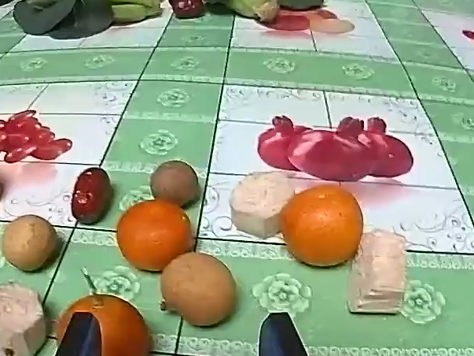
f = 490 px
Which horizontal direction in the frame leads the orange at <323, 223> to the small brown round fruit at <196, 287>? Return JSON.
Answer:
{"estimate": "left"}
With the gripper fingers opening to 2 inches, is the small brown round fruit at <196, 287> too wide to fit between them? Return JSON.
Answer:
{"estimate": false}
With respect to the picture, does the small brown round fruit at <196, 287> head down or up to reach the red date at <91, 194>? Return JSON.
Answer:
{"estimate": "up"}
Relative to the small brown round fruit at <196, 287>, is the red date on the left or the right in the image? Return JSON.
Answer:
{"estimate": "left"}
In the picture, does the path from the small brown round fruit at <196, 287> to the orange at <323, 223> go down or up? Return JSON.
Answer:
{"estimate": "up"}
